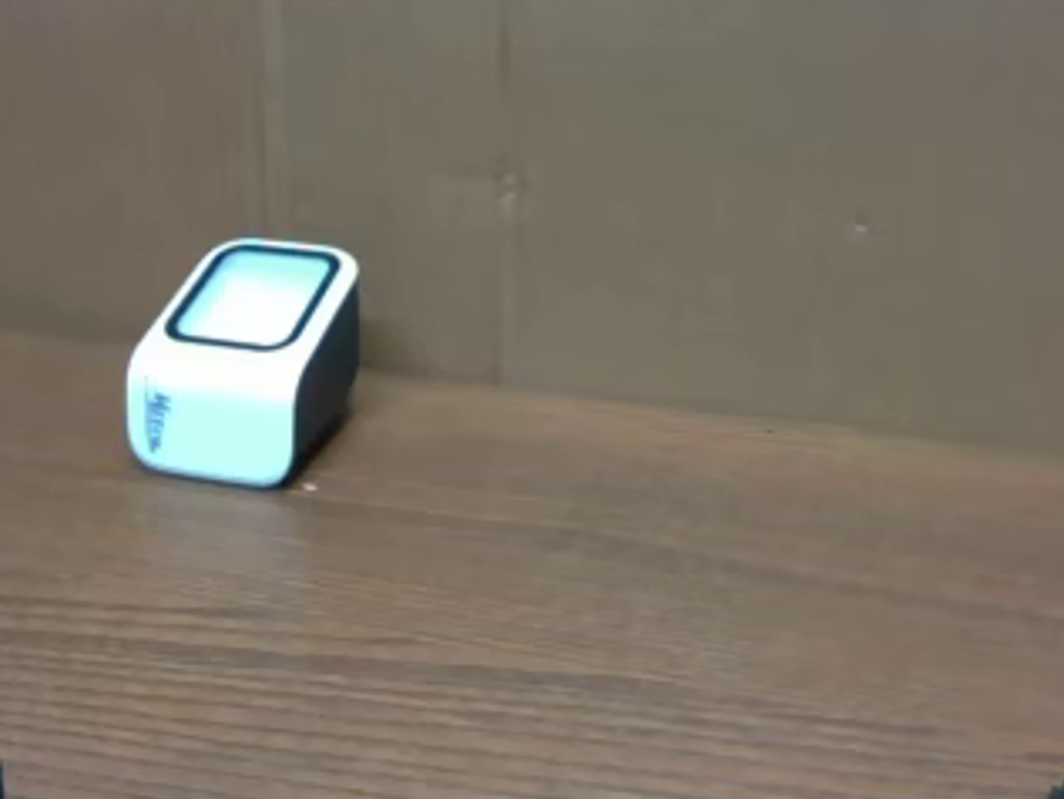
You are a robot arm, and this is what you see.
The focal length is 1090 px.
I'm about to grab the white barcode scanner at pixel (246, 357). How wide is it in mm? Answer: 110 mm.
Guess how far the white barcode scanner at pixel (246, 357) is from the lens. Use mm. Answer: 522 mm.
